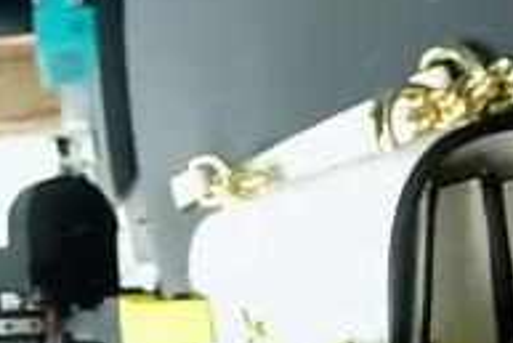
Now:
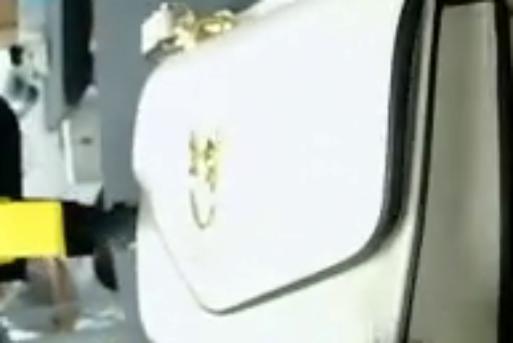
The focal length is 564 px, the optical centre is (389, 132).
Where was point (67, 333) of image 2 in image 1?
out of view
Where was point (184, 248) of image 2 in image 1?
out of view
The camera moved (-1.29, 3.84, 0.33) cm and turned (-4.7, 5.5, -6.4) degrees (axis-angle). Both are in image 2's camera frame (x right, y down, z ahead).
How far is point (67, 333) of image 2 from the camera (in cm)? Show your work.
In image 1: out of view, so can't triangulate
Depth by eye: about 161.0 cm
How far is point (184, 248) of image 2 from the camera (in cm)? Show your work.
In image 1: out of view, so can't triangulate
Depth by eye: about 16.4 cm
